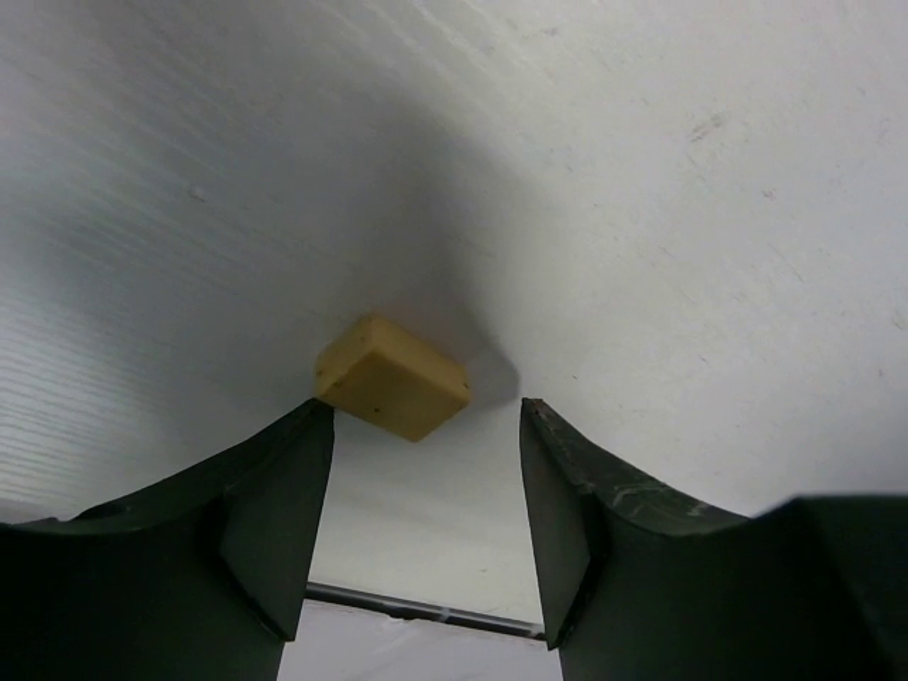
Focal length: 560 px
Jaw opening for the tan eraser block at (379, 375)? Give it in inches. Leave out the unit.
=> 0.9
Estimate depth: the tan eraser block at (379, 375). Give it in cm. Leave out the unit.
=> 12.6
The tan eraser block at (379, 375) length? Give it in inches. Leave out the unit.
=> 1.4
